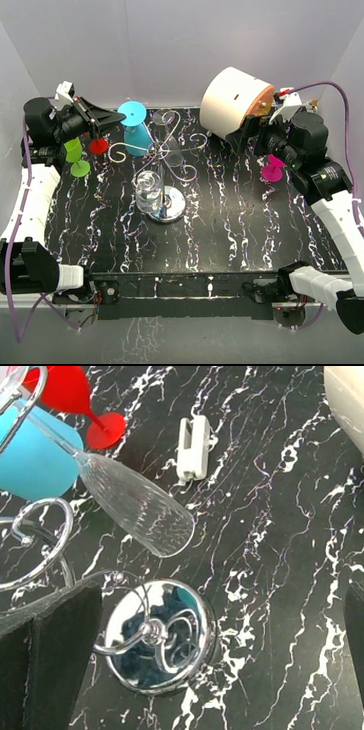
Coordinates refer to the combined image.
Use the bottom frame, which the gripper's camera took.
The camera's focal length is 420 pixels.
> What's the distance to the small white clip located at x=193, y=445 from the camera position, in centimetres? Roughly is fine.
60
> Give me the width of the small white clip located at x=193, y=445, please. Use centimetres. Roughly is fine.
5
